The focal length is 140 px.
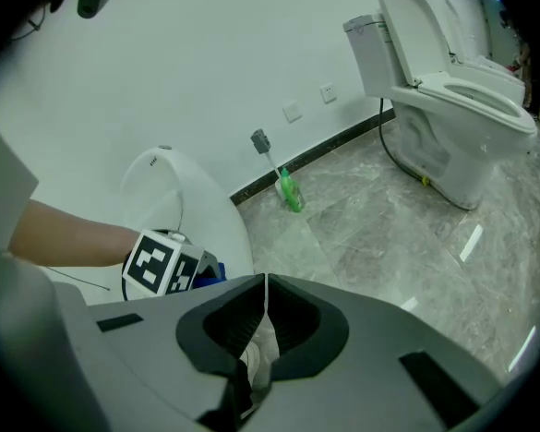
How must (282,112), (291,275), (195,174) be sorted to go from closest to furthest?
(195,174), (291,275), (282,112)

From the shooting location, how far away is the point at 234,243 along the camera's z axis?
1.733 ft

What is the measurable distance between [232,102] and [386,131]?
102.5 centimetres

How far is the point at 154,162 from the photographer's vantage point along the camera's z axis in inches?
15.68

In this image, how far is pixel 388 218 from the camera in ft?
1.55

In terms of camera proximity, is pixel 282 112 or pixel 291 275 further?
pixel 282 112

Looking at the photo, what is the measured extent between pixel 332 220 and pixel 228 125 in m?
0.71

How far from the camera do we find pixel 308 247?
1.901 ft

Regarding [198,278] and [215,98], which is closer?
[198,278]

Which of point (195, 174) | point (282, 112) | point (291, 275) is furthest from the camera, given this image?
point (282, 112)

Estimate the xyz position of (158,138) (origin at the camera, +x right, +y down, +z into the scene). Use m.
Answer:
(-0.621, -0.422, 0.583)

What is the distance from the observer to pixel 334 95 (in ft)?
2.03

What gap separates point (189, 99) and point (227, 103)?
197 millimetres

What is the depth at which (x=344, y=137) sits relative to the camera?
31.97 inches

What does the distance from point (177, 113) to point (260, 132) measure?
0.46 m

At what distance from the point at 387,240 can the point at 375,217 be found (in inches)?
4.37

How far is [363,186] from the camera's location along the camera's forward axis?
610 mm

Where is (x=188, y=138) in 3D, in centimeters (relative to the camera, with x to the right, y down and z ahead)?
(-44.5, -42.4, 63.3)

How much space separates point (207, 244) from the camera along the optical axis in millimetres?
388

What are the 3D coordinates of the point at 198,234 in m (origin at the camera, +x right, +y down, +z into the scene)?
(-0.201, 0.054, 0.364)

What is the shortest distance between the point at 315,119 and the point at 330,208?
544mm

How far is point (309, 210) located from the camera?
0.69 meters
